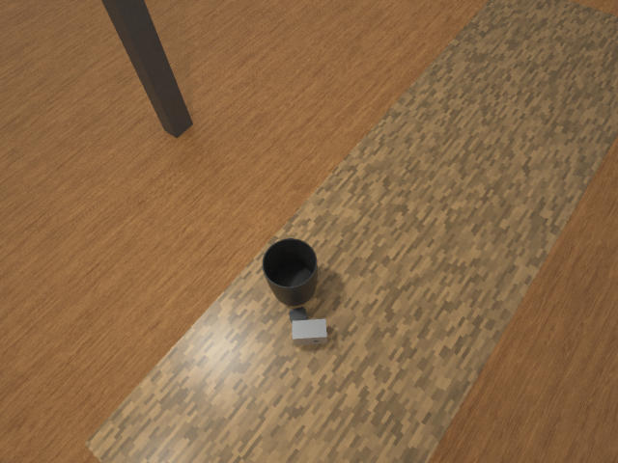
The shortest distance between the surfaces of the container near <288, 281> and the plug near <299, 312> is 0.3 inches.
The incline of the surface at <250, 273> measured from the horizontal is 0 deg.
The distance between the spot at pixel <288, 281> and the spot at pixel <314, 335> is 6.4 inches.
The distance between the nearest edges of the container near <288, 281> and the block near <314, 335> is 1.8 inches.
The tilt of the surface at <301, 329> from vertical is 90 deg.
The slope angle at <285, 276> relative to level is 0 deg.
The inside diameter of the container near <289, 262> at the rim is 4.4 inches.
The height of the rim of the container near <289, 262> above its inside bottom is 4.6 inches.
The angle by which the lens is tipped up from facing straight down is 30 deg.
